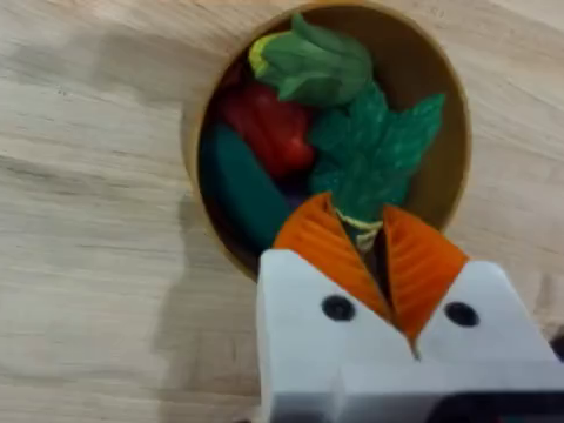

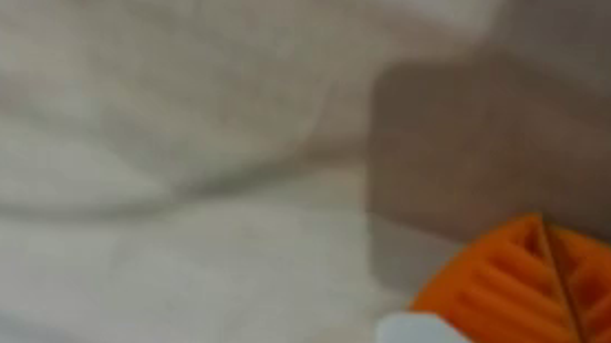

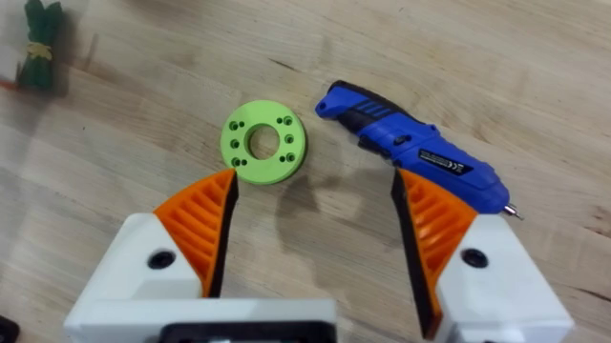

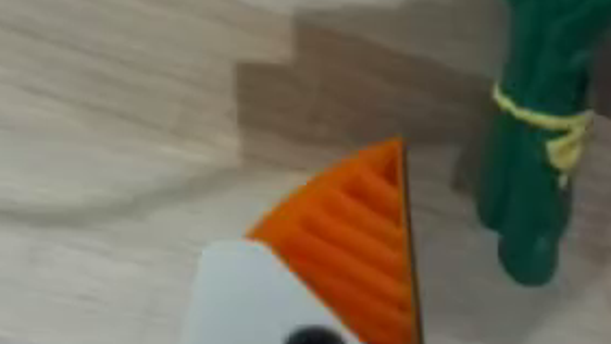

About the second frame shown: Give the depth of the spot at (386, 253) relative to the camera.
roughly 0.195 m

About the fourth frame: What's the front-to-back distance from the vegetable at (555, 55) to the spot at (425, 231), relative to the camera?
roughly 0.055 m

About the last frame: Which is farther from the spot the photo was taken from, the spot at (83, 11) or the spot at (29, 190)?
the spot at (29, 190)

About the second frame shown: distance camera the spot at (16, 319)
roughly 0.226 m

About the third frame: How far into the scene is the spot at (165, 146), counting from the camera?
roughly 0.384 m

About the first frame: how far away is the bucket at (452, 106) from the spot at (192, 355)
roughly 0.220 m

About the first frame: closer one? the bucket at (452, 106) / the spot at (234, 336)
the bucket at (452, 106)

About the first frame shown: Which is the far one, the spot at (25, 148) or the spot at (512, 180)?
the spot at (512, 180)

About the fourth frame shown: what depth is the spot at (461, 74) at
roughly 0.193 m

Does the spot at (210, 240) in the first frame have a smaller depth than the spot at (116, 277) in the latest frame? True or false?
false

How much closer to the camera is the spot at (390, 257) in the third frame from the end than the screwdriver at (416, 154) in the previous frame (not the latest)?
0.129 m

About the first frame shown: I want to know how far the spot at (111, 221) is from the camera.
roughly 0.260 m

